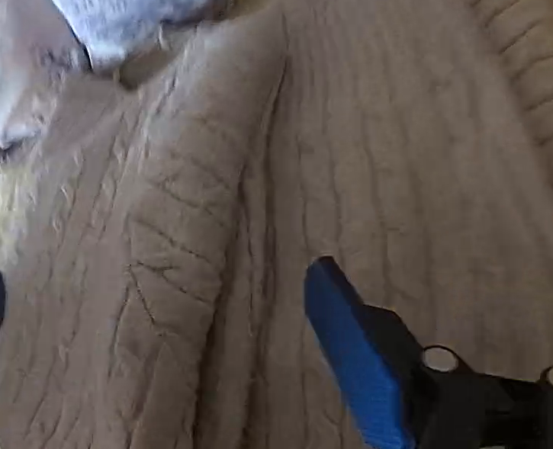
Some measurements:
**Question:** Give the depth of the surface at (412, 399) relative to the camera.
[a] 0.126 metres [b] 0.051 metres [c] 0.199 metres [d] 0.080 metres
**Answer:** [d]

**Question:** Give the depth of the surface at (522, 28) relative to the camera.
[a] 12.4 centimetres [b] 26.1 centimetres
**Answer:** [a]

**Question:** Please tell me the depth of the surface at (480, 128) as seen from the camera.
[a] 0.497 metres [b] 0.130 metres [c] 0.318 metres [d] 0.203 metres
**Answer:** [b]

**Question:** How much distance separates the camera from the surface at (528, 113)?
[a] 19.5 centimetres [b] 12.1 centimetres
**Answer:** [b]

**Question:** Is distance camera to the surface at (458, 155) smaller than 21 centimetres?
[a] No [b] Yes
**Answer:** [b]

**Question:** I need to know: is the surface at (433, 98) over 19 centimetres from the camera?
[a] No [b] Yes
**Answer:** [a]

